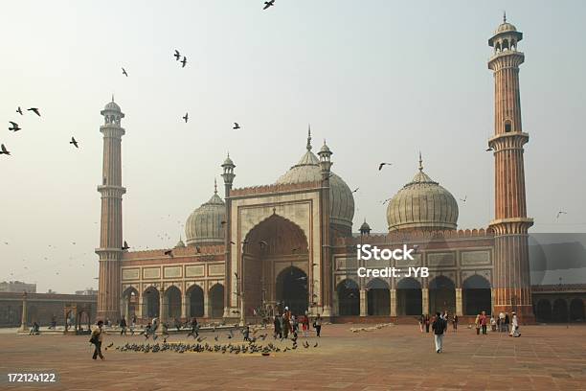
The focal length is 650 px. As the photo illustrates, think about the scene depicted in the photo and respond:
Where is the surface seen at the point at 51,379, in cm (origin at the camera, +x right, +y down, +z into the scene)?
(-447, 339, 1209)

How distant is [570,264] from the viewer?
46.1 metres

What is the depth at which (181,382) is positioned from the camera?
11.5 metres

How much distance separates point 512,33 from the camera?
135 ft

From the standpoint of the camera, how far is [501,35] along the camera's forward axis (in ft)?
137

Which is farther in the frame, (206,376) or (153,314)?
(153,314)

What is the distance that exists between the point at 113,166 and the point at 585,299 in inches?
1469

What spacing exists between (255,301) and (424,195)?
15204 mm

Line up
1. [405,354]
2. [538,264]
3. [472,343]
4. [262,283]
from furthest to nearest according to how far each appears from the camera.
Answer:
[262,283] → [538,264] → [472,343] → [405,354]

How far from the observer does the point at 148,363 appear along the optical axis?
15.2m

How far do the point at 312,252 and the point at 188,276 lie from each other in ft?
38.1

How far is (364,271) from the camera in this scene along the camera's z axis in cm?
4422

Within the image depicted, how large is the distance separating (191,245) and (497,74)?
3076 centimetres

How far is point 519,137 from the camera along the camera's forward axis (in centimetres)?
3997

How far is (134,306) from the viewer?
55.4 metres

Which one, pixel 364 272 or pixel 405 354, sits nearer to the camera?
pixel 405 354

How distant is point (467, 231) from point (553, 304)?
11035 mm

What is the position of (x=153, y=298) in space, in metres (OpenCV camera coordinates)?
(-11.88, 8.78, 55.75)

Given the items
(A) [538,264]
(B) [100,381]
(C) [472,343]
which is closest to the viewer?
(B) [100,381]

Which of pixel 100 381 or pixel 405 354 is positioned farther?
pixel 405 354

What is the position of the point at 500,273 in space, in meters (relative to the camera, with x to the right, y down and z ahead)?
(12.42, 4.68, 39.16)

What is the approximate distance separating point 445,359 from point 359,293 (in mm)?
31084

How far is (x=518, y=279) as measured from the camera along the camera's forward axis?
126 ft
